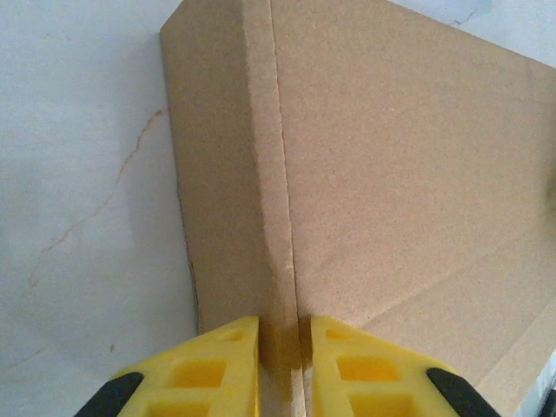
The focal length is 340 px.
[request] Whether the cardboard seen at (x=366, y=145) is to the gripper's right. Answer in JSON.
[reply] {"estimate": true}
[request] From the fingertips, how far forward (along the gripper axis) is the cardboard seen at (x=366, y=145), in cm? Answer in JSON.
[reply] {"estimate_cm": 4.3}
